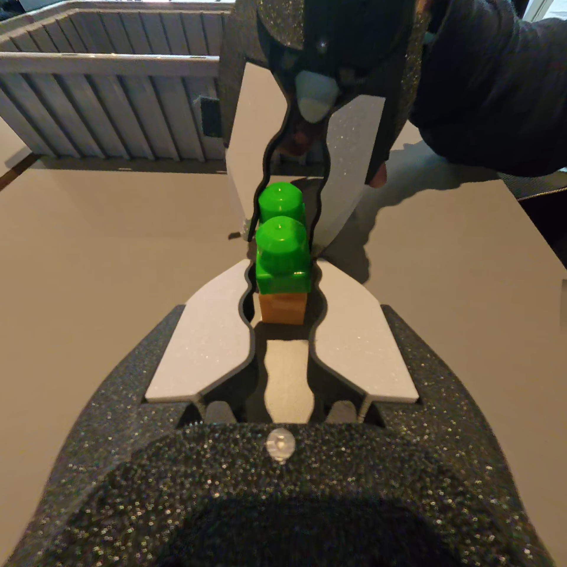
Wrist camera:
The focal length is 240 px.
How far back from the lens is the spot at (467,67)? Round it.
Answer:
Approx. 8 inches.
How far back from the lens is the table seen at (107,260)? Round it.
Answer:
Approx. 9 inches.
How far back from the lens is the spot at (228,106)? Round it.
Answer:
Approx. 5 inches.
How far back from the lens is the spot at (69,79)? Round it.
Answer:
Approx. 9 inches.
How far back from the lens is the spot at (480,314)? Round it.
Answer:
Approx. 7 inches.
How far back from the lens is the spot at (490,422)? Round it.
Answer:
Approx. 6 inches.
